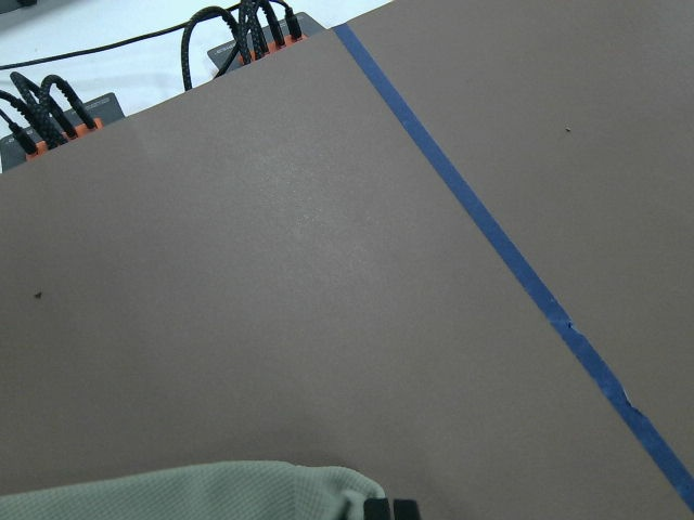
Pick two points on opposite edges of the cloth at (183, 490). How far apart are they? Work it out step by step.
Physical size ≈ 14.4 cm
Edges: (41, 490), (382, 490)
Apparent size = 382 − 41 = 341 px
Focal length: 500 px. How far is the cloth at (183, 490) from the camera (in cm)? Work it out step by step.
Depth = focal length × physical size ÷ apparent size = 500 × 14.4 ÷ 341 = 21.1 cm
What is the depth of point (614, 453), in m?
0.22
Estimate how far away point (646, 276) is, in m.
0.26
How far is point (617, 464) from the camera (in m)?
0.22
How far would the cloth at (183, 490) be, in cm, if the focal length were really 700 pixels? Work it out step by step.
Depth = focal length × physical size ÷ apparent size = 700 × 14.4 ÷ 341 = 29.6 cm
